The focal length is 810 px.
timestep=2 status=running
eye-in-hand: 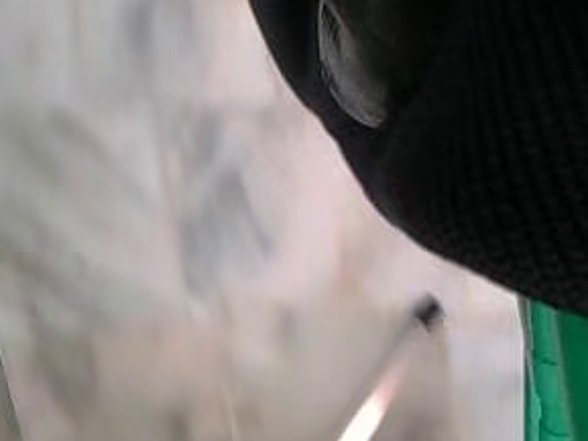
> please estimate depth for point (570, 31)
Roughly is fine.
57 millimeters.
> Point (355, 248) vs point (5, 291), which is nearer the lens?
Point (355, 248).
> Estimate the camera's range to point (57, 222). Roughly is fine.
1019 millimeters.
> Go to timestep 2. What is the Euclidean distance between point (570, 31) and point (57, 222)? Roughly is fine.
1007 millimeters.
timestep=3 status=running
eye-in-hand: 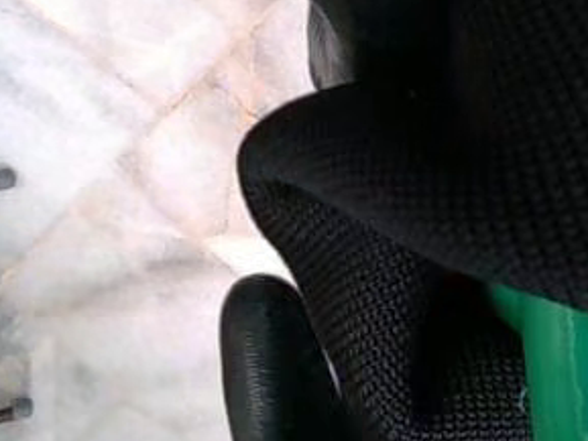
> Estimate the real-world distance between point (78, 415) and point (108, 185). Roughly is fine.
422 millimeters.
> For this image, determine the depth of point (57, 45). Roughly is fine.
962 millimeters.
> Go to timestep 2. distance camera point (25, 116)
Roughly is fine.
958 millimeters.
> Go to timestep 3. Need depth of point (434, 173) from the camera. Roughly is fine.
58 millimeters.
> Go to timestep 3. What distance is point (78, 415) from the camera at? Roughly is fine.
1291 millimeters.
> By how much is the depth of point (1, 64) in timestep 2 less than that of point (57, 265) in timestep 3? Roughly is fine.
203 millimeters.
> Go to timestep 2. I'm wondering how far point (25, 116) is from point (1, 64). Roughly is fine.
63 millimeters.
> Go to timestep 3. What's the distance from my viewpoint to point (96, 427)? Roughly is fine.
1299 millimeters.
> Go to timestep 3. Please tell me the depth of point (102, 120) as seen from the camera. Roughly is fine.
1003 millimeters.
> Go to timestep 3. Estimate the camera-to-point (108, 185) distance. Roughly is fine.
1052 millimeters.
